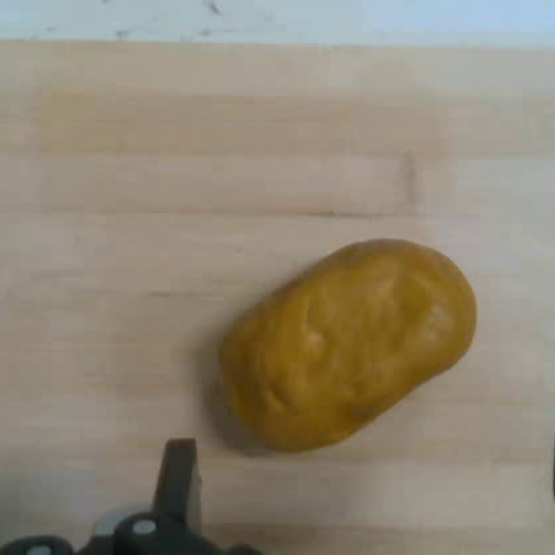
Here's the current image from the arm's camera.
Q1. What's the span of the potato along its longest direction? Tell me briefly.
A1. 90 mm or so.

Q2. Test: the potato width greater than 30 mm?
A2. yep

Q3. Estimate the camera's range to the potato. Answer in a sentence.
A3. I'd estimate 258 mm.

